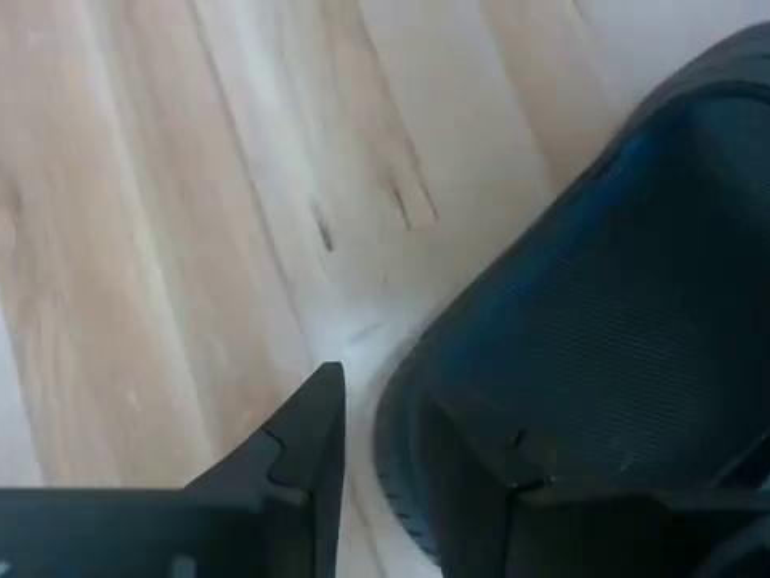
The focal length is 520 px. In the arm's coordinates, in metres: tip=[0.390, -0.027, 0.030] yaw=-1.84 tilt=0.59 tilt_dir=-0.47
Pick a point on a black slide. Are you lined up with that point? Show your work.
Black slide: pixel (647, 273)
Where the gripper would land: (344, 387)
Gap right in the image ≈ 0.072 m
Gap up in the image ≈ 0.027 m
Image right, in the arm's axes = (cos(yaw), sin(yaw)) = (cos(-1.84), sin(-1.84)) = (-0.266, -0.964)
Image up, in the arm's axes = (-sin(yaw), cos(yaw)) = (0.964, -0.266)
Move = gap right * image right + gap up * image up = 0.072 * (-0.266, -0.964) + 0.027 * (0.964, -0.266) = (0.007, -0.077) m
Target = tip + move = (0.390, -0.027) + (0.007, -0.077) = (0.397, -0.104) m
Length of the move = sqrt(0.007^2 + (-0.077)^2) = 0.077 m
Lined up (within 0.02 m)? 0.077 >= 0.02, so no
